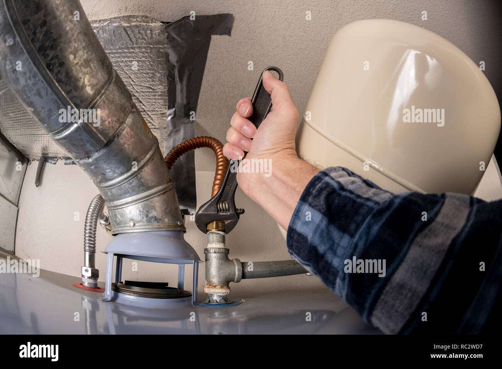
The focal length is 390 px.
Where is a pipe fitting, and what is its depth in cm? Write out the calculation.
Pixel: (221, 270)
Opposite edges: (219, 247), (222, 294)
Size in pixels = √((222 − 219)² + (294 − 247)²) = 47 px
Physical size ≈ 7.0 cm
Depth = focal length × physical size ÷ size in pixels = 390 × 7.0 ÷ 47 = 58.1 cm
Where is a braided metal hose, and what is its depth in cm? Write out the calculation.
Pixel: (90, 242)
Opposite edges: (88, 285), (97, 195)
Size in pixels = √((97 − 88)² + (285 − 195)²) = 90 px
Physical size ≈ 14.8 cm
Depth = focal length × physical size ÷ size in pixels = 390 × 14.8 ÷ 90 = 64.1 cm
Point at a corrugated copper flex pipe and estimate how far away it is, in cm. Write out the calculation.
Pixel: (197, 145)
Opposite edges: (177, 145), (226, 168)
Size in pixels = √((226 − 177)² + (168 − 145)²) = 54 px
Physical size ≈ 9.3 cm
Depth = focal length × physical size ÷ size in pixels = 390 × 9.3 ÷ 54 = 67.2 cm
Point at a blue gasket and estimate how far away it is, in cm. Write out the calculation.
Pixel: (217, 305)
Opposite edges: (197, 304), (240, 303)
Size in pixels = √((240 − 197)² + (304 − 303)²) = 43 px
Physical size ≈ 6.2 cm
Depth = focal length × physical size ÷ size in pixels = 390 × 6.2 ÷ 43 = 56.2 cm
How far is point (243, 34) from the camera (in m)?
0.635
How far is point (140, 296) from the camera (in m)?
0.526
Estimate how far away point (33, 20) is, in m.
0.417
